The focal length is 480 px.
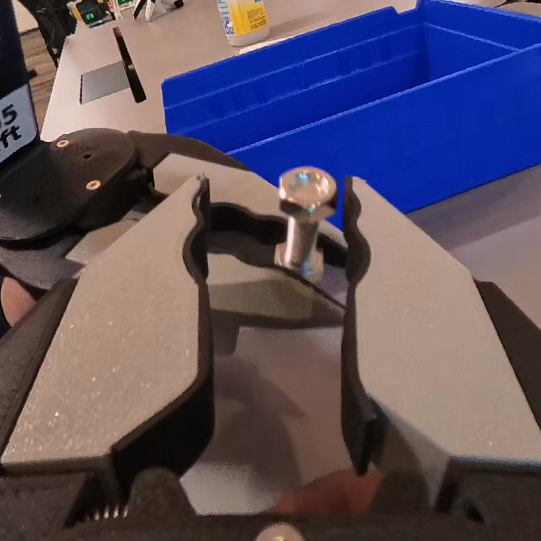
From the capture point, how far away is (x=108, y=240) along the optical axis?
177 mm

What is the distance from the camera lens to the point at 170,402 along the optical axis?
0.071 m

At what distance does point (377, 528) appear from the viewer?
55 millimetres

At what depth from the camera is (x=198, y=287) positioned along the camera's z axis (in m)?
0.092

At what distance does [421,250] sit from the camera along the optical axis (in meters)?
0.101

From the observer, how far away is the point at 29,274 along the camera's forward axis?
0.171 m

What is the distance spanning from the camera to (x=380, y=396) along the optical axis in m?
0.072
